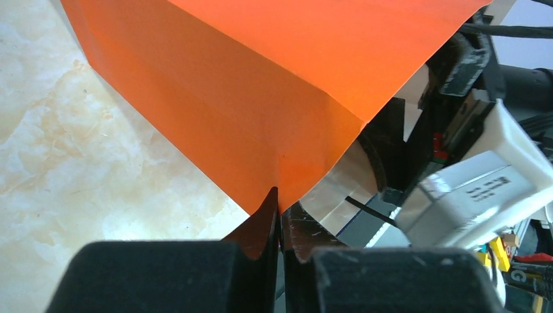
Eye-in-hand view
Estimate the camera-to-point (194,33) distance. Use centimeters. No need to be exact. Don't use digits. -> Twelve centimetres
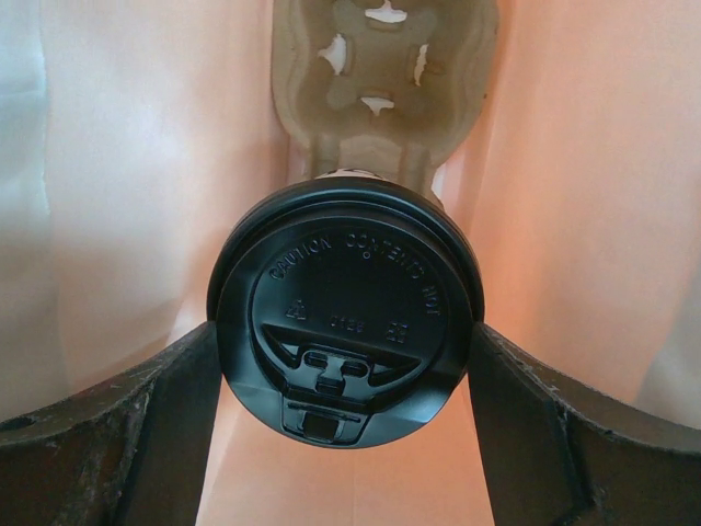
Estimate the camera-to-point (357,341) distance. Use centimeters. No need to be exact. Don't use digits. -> Fourteen centimetres
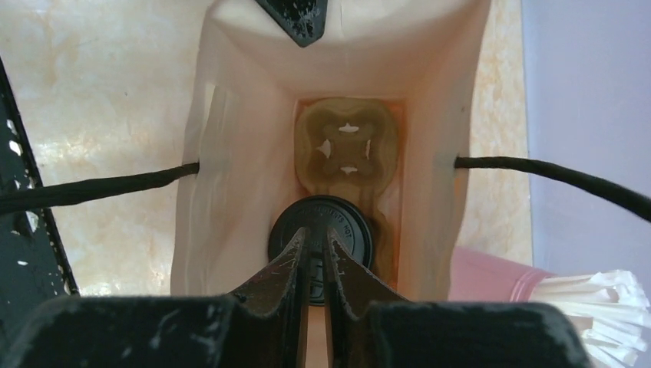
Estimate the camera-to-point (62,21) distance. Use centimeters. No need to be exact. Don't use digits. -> Twenty-seven centimetres
